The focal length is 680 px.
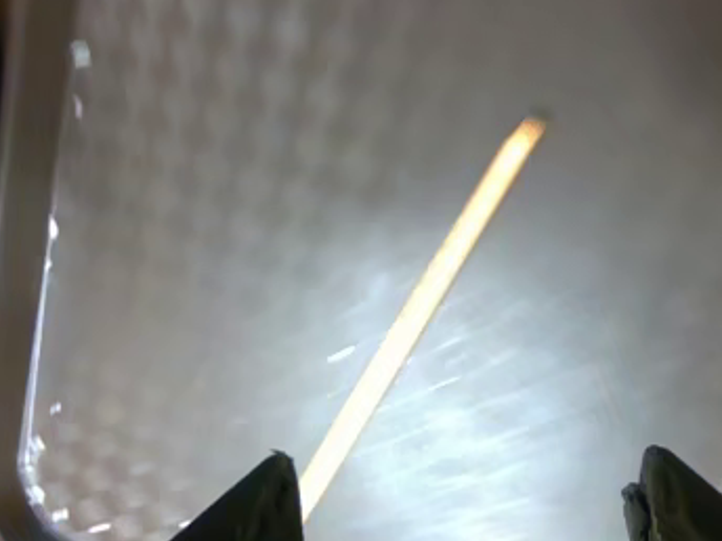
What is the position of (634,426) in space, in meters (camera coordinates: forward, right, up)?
(0.216, 0.091, -0.052)

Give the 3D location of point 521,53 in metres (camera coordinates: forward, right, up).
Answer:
(0.201, 0.049, 0.066)

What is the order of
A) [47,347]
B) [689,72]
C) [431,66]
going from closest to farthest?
[689,72], [431,66], [47,347]

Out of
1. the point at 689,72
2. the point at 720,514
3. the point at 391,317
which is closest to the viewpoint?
the point at 720,514

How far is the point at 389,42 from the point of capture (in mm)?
216

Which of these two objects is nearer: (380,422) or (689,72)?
(689,72)

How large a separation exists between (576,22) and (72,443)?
264 mm

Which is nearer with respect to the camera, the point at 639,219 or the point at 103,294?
the point at 639,219

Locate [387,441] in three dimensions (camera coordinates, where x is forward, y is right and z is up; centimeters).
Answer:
(25.1, 1.0, -6.3)

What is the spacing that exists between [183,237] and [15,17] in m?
0.094

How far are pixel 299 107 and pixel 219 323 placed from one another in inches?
3.46

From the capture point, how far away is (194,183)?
0.256 meters

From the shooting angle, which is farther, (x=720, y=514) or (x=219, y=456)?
(x=219, y=456)

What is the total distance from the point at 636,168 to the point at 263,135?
4.92 inches

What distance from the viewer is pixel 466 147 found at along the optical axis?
0.215m

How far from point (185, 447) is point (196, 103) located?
136 mm

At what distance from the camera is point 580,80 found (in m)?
0.197

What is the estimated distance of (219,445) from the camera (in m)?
0.281

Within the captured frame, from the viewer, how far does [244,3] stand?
23.1cm

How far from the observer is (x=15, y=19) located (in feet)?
0.833

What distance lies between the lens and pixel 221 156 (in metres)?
0.249

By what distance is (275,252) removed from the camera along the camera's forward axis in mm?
250

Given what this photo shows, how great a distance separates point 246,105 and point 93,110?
63mm
